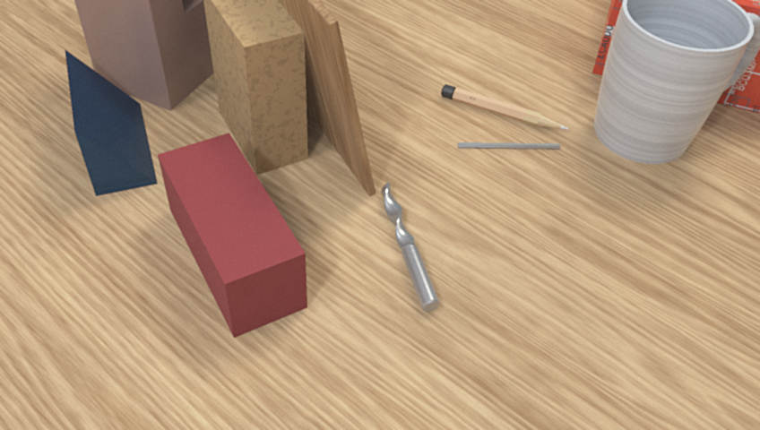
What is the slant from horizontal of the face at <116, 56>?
90 deg.

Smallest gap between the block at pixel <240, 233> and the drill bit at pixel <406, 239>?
5.4 centimeters.

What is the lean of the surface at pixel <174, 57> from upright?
0 deg.

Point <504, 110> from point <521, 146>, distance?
3.1 centimeters.

